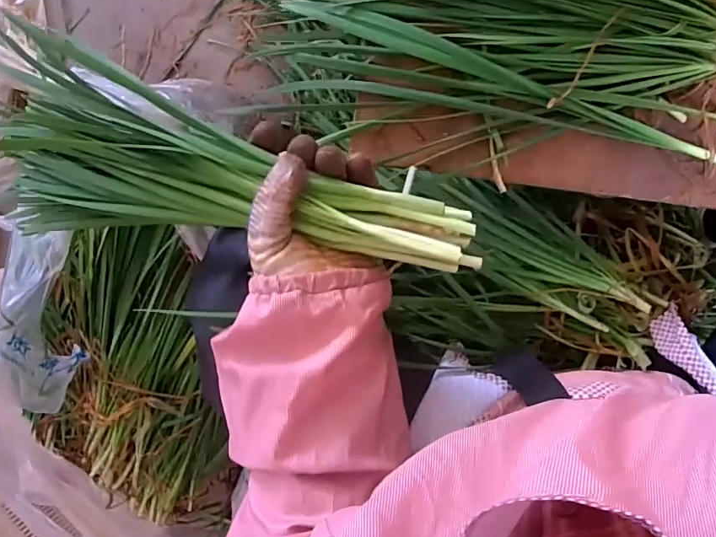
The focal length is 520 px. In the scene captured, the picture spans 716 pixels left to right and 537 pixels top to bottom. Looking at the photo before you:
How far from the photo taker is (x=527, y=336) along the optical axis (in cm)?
52.8

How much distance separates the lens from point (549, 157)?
37.8cm

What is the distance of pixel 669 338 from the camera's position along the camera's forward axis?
0.415m

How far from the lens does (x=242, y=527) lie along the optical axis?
33.9cm

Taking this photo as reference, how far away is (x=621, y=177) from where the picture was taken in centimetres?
36.8

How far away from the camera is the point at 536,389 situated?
376 mm

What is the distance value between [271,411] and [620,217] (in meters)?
0.413

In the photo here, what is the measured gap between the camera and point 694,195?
0.355 metres

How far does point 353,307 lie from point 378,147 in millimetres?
159

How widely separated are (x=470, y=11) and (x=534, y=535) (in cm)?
36.8

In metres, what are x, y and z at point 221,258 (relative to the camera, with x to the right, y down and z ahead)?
(-0.105, -0.005, 0.387)

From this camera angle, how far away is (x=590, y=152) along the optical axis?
1.211ft

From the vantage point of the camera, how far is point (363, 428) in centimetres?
33.1

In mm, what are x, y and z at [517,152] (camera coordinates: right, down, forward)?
(123, -90, 382)

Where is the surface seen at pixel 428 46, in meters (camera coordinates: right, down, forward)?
(0.049, -0.169, 0.368)
